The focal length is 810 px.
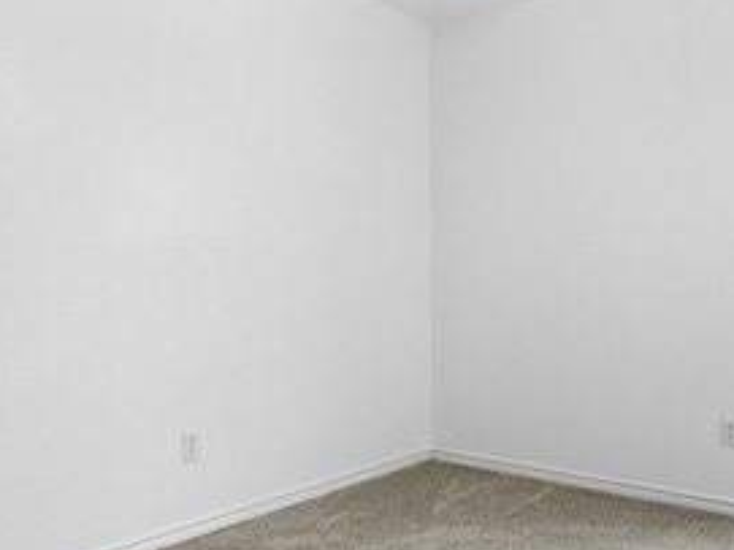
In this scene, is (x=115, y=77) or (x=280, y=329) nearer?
(x=115, y=77)

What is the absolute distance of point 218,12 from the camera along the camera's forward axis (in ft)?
11.1

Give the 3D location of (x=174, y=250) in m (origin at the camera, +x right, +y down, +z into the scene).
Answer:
(-0.73, -0.09, 3.24)

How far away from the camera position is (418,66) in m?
4.38

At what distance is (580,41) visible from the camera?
383 centimetres

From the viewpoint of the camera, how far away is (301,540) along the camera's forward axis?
3189mm

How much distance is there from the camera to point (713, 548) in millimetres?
2947

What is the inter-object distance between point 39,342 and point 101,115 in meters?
0.83

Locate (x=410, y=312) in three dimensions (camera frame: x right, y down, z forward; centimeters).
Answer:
(25, 21, 433)

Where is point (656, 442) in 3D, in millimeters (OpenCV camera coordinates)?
(1339, 773, 3569)

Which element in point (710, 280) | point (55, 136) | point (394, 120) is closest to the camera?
point (55, 136)

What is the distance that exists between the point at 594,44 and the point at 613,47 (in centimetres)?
10

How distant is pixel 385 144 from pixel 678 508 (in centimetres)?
226

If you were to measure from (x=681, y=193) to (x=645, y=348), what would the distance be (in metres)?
0.72

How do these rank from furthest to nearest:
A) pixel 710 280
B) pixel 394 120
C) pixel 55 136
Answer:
pixel 394 120 > pixel 710 280 > pixel 55 136

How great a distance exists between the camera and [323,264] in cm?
386

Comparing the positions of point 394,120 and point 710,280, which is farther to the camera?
point 394,120

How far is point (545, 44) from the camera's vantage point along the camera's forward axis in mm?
3957

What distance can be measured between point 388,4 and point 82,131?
73.5 inches

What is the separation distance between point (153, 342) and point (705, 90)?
8.33ft

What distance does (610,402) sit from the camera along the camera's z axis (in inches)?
147

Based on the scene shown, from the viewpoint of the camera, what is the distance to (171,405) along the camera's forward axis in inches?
126
